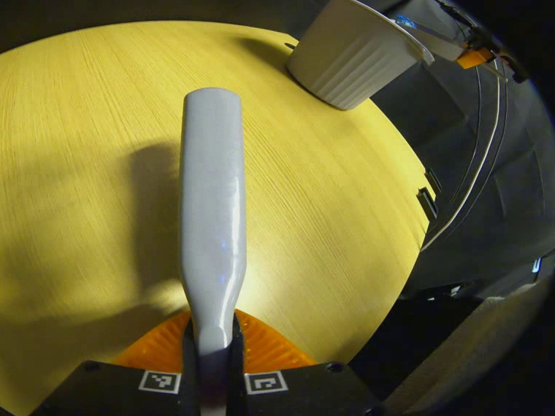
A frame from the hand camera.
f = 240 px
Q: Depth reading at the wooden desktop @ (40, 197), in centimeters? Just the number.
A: 11
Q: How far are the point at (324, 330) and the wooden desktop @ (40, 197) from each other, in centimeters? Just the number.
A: 31
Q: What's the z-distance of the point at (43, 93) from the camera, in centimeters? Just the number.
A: 13
